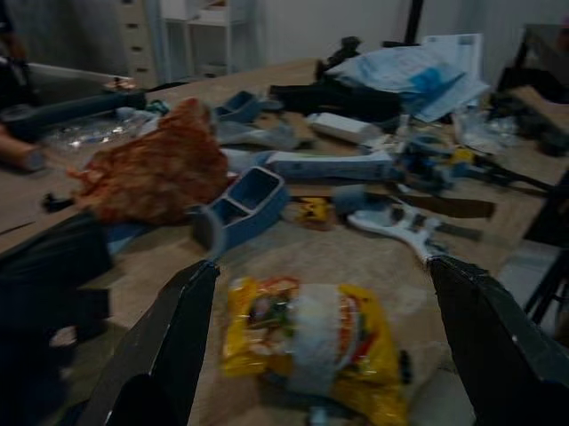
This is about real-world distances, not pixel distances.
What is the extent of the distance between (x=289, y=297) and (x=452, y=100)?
0.494 metres

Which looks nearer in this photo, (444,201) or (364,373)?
(364,373)

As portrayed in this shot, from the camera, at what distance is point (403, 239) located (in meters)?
0.300

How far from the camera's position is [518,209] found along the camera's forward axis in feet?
1.130

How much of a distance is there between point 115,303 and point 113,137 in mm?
313

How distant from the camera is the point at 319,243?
30.1 cm

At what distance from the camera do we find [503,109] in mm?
542

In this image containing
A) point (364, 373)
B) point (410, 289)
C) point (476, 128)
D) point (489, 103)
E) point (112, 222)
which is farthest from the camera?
point (489, 103)

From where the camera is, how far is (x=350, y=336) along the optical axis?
0.187 metres

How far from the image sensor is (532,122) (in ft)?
1.631

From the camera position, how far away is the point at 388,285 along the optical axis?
0.259 metres

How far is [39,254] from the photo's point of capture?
9.79 inches

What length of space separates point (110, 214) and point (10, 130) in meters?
0.278

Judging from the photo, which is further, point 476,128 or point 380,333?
point 476,128

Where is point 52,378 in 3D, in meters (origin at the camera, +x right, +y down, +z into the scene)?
(-0.131, 0.092, 0.200)

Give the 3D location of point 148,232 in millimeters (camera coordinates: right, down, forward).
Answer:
(-120, 16, 311)

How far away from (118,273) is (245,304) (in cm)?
12.0

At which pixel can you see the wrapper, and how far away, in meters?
[306, 342], 0.184 meters
